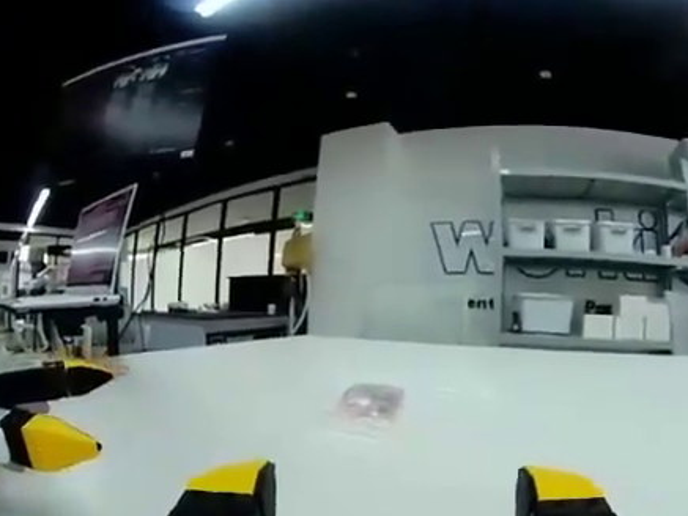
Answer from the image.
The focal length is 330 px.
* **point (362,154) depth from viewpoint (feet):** 14.1
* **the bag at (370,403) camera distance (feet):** 1.1
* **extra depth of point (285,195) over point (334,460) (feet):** 15.0
